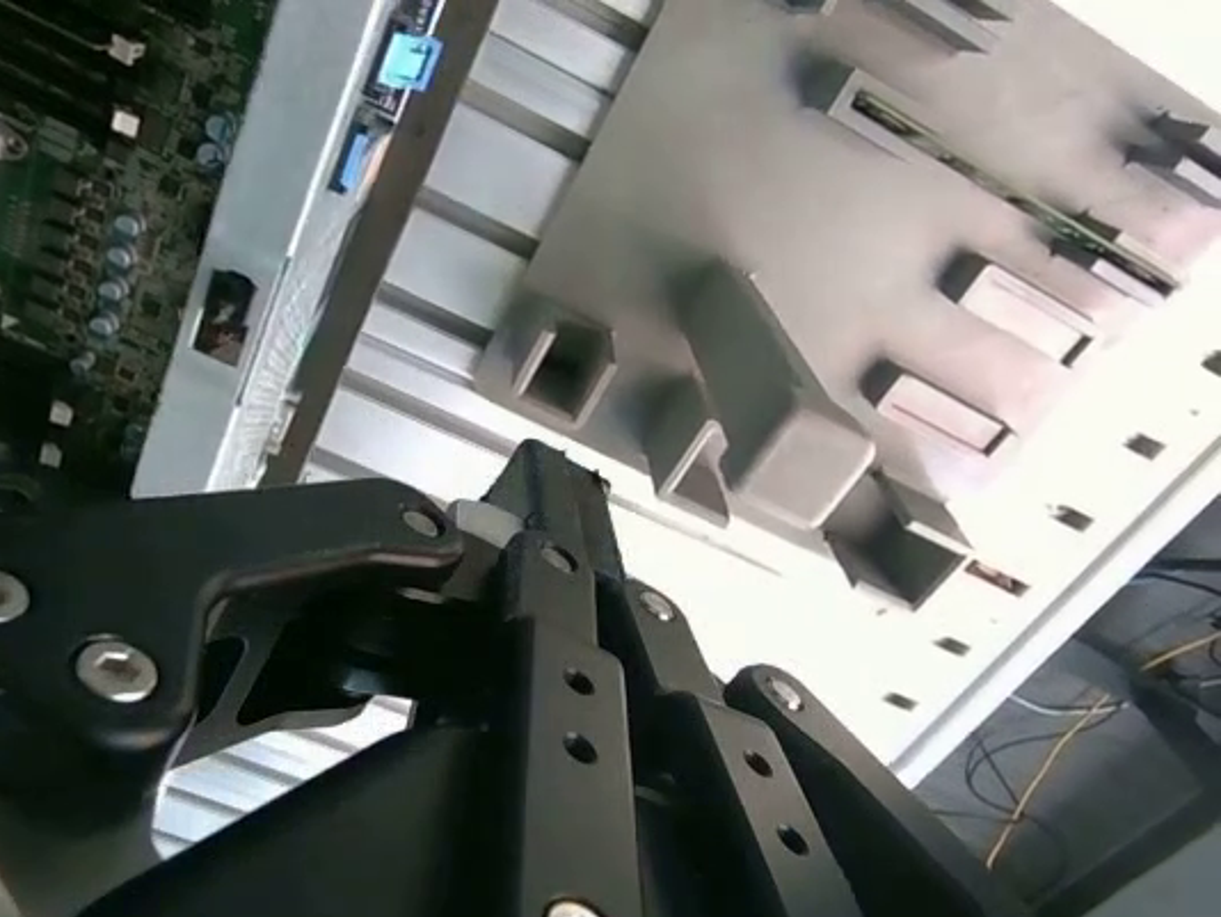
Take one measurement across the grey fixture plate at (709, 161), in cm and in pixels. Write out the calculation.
Actual size ~ 24.1 cm
Edges: (538, 249), (1203, 249)
Apparent size = 1203 - 538 = 665 px
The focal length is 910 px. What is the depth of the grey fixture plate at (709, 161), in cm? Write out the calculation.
Depth = focal length * actual size / apparent size = 910 * 24.1 / 665 = 33.0 cm
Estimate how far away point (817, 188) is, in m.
0.320
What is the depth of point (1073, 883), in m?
1.691
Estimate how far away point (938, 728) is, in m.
0.462
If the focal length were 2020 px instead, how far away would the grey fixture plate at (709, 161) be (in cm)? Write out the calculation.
Depth = focal length * actual size / apparent size = 2020 * 24.1 / 665 = 73.2 cm
